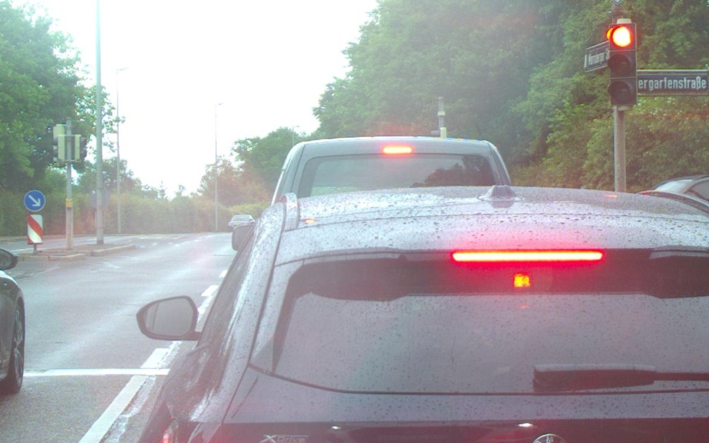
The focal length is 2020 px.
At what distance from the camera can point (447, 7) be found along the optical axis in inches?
2821

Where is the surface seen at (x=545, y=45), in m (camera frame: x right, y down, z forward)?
(6.11, -5.61, 64.68)

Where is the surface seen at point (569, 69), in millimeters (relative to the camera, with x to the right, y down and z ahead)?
(6356, -4460, 59769)

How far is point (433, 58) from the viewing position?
67.2m

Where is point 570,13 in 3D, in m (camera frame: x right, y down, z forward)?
(7.30, -6.96, 68.24)

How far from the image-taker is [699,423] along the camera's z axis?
414cm

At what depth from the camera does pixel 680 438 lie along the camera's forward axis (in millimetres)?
4133

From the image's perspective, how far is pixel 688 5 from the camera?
6109cm

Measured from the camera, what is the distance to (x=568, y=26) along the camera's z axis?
63.7 m

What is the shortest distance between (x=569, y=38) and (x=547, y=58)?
5.79 m

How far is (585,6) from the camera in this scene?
6304 centimetres

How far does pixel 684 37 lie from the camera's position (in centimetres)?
5724

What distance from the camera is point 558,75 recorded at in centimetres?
5983
